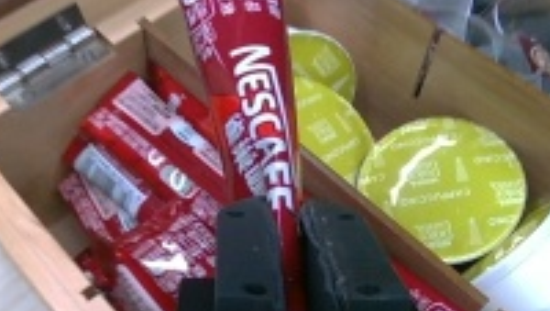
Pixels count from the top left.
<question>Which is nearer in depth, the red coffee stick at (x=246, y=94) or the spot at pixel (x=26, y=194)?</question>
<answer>red coffee stick at (x=246, y=94)</answer>
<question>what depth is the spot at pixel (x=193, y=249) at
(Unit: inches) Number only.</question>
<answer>6.1</answer>
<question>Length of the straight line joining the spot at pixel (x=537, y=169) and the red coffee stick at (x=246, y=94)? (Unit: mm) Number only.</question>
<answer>129</answer>
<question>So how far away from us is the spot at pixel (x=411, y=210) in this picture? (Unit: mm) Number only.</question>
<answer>202</answer>
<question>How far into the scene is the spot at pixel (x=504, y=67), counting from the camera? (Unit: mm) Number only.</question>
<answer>195</answer>
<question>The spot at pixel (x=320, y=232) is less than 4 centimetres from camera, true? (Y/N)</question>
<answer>N</answer>
